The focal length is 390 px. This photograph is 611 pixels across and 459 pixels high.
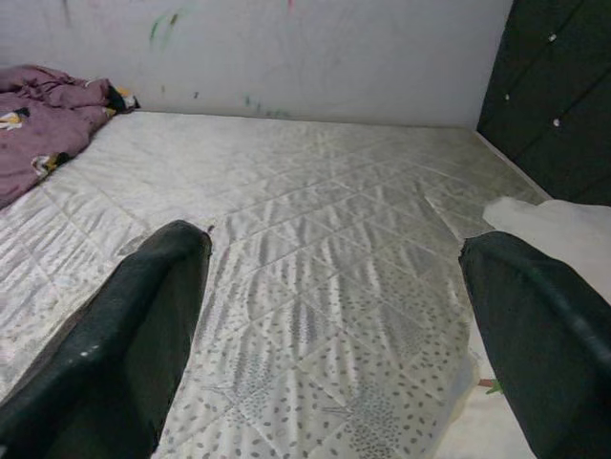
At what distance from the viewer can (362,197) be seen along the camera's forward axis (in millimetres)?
924

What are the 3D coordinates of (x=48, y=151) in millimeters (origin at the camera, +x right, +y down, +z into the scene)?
(-649, -190, 989)

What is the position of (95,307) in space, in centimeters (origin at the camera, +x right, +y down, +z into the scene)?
(-3.3, 1.3, 6.1)

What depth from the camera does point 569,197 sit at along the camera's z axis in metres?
0.904

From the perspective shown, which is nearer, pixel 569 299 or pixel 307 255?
pixel 569 299

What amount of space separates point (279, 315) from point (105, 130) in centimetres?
94.7

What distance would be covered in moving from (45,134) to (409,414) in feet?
3.718

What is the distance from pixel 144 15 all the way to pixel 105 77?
25.8cm

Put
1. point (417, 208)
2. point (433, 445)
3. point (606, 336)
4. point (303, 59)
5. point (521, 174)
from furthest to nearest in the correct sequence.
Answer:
1. point (303, 59)
2. point (521, 174)
3. point (417, 208)
4. point (433, 445)
5. point (606, 336)

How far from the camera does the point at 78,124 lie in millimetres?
1138

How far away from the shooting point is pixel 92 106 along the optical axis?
123.9 centimetres

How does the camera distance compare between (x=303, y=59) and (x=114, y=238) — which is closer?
(x=114, y=238)

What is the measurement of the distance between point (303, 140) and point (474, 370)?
3.013 ft

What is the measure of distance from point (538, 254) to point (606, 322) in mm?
21

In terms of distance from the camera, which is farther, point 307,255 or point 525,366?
point 307,255

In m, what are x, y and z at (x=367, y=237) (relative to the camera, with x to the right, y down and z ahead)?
(0.128, 0.023, 0.782)

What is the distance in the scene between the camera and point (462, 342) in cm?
56.8

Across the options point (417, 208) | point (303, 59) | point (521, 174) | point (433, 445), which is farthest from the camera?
point (303, 59)

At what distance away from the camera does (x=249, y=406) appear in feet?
1.526

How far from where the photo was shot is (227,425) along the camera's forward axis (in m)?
0.446

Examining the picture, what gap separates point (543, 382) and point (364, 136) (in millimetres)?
1246

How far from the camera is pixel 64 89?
127.5 centimetres

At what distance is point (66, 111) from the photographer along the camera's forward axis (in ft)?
3.986
